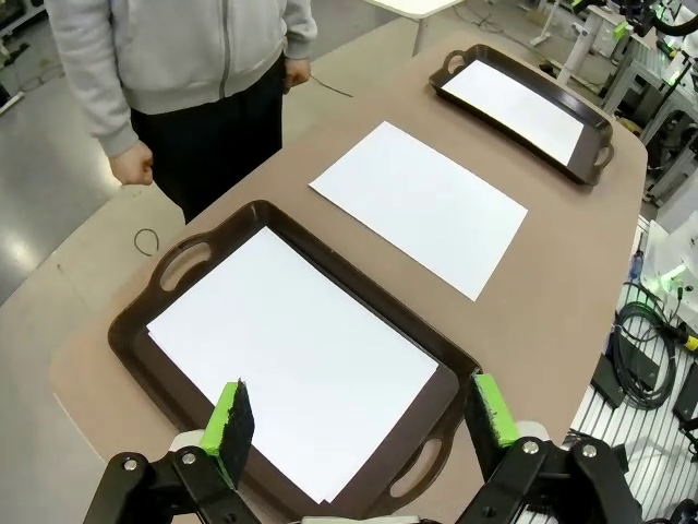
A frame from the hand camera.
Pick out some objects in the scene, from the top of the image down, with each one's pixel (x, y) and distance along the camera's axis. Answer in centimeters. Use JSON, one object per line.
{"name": "white table", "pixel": [649, 64], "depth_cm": 152.3}
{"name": "white paper sheet", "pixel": [485, 87], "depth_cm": 76.2}
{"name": "dark brown tray", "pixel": [593, 152], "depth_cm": 71.1}
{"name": "white paper sheet", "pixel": [434, 210], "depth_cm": 59.0}
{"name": "white paper sheet", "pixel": [327, 380], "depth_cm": 44.9}
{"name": "coiled black cable", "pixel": [641, 399], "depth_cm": 59.6}
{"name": "dark brown tray", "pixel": [437, 411], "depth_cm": 44.3}

